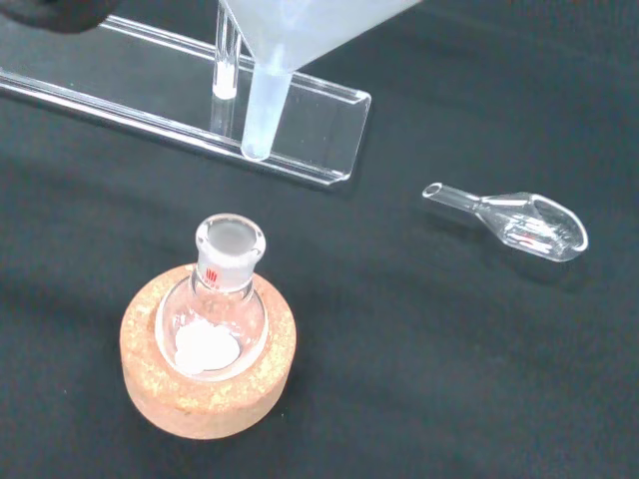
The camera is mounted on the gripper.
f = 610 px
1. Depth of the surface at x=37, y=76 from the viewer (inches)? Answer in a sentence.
The surface at x=37, y=76 lies at roughly 15.8in from the camera.
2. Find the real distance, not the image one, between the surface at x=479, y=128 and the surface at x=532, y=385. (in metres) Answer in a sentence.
A string stretched from the surface at x=479, y=128 to the surface at x=532, y=385 would measure 0.214m.
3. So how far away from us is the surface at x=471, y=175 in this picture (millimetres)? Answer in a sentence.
The surface at x=471, y=175 sits 433mm from the camera.
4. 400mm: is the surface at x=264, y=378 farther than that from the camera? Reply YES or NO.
NO
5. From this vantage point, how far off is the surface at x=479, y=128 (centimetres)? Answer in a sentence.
The distance between the lens and the surface at x=479, y=128 is 47.0cm.
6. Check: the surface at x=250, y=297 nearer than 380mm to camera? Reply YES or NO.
YES
